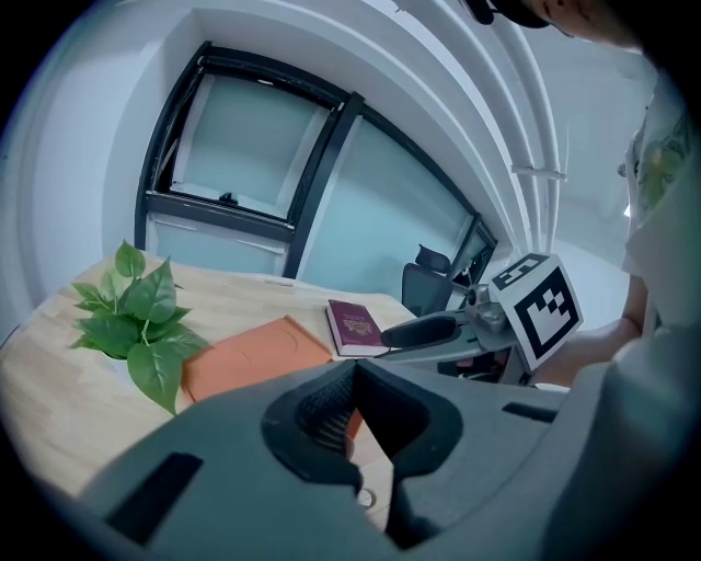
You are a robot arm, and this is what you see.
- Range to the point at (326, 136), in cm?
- Roughly 73.5 cm from the viewpoint.
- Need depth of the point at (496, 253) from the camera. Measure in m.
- Around 2.068 m.
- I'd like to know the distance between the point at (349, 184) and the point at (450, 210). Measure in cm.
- roughly 110.9 cm
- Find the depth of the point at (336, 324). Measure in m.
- 0.463 m.
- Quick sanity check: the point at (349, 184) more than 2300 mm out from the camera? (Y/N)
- N
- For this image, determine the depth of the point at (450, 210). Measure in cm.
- Roughly 144.6 cm.
